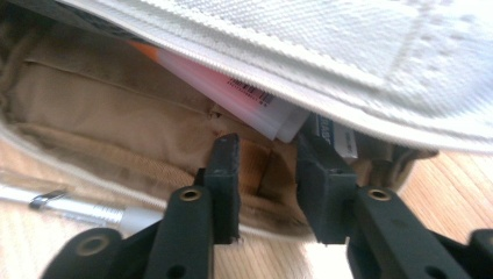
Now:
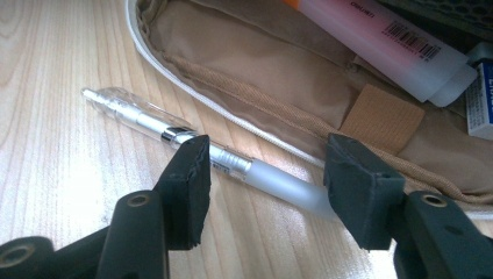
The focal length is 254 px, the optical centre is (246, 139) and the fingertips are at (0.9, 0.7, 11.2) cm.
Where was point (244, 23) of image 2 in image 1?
[109, 85]
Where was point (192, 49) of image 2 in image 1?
[56, 116]
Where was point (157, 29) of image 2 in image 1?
[17, 96]
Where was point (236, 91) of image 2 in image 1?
[103, 154]
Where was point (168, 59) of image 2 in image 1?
[27, 131]
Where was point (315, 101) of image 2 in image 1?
[180, 152]
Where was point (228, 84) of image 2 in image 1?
[95, 148]
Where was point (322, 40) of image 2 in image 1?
[183, 91]
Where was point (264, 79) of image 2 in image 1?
[131, 138]
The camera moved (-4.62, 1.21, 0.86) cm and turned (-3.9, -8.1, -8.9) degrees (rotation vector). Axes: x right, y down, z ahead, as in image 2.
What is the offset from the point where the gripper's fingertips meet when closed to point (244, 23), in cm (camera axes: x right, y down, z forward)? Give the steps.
In image 1: (109, 85)
Lens distortion: small
Without the rotation = (109, 85) rotated by (3.9, 8.1, 8.9) degrees = (161, 53)
Shift in x = 161 − 244 = -83 px
Pixels from centre = 161 − 246 = -85 px
Depth = (focal length × move right − pixels from centre × move ahead) ÷ shift = (254 × (-4.62) − (-85) × 0.86) ÷ (-83) = (-1173.48 − (-73.1)) ÷ (-83) = -1100.38 ÷ (-83) = 13.3 cm
Right of the camera = (x − centre x) × depth ÷ focal length = (244 − 246) × 13.3 ÷ 254 = -0.1 cm
Down from the camera = (y − centre y) × depth ÷ focal length = (23 − 139) × 13.3 ÷ 254 = -6.1 cm
From the fingertips = (right, down, depth) − fingertips = (-0.1, -6.1, 13.3) − (0.9, 0.7, 11.2) = (-1.0, -6.8, 2.1) cm
If I closed now, would that point be between the fingertips? no
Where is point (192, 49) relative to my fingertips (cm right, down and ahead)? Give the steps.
In image 1: (56, 116)
Lens distortion: small
Without the rotation = (56, 116) rotated by (3.9, 8.1, 8.9) degrees = (112, 77)
Shift in x = 112 − 192 = -80 px
Pixels from centre = 112 − 246 = -134 px
Depth = (focal length × move right − pixels from centre × move ahead) ÷ shift = (254 × (-4.62) − (-134) × 0.86) ÷ (-80) = (-1173.48 − (-115.24)) ÷ (-80) = -1058.24 ÷ (-80) = 13.2 cm
Right of the camera = (x − centre x) × depth ÷ focal length = (192 − 246) × 13.2 ÷ 254 = -2.8 cm
Down from the camera = (y − centre y) × depth ÷ focal length = (49 − 139) × 13.2 ÷ 254 = -4.7 cm
From the fingertips = (right, down, depth) − fingertips = (-2.8, -4.7, 13.2) − (0.9, 0.7, 11.2) = (-3.7, -5.4, 2.0) cm
If I closed now, would that point be between the fingertips? no
